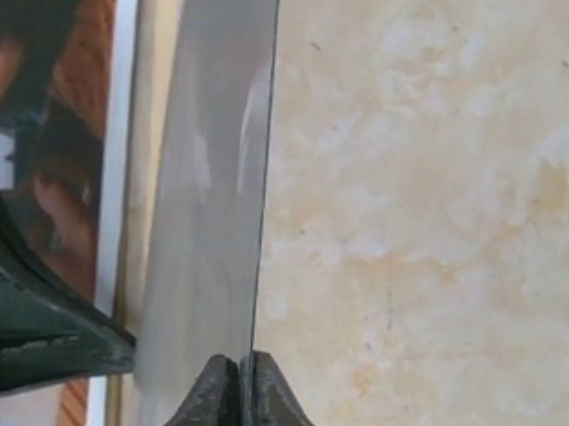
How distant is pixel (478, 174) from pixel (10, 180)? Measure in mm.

Around 296 millimeters, point to point.

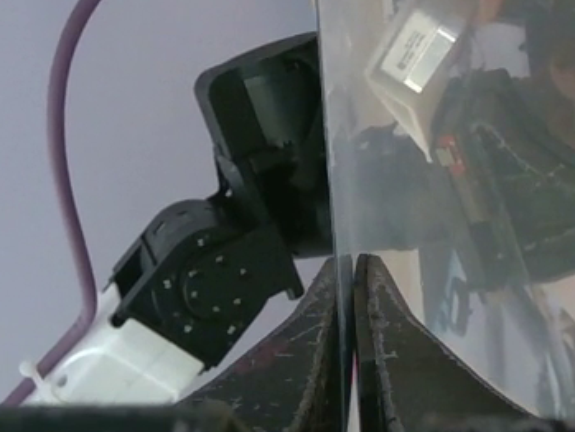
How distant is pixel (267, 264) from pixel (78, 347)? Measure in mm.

Around 98 millimeters, point to point.

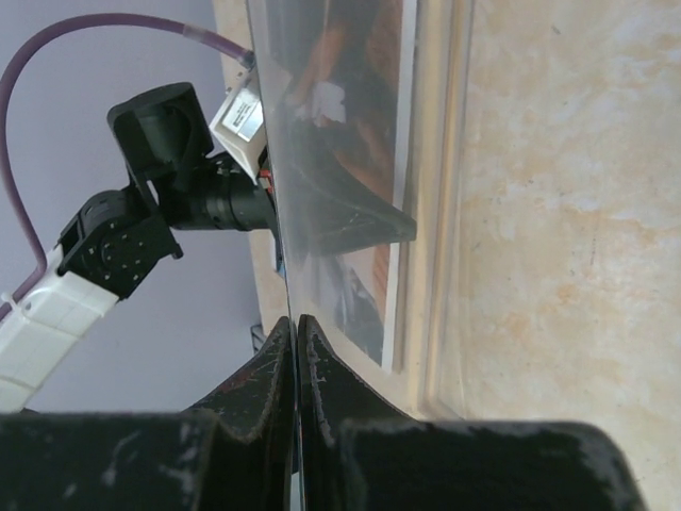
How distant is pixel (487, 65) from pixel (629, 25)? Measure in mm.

Around 86 millimeters, point to point.

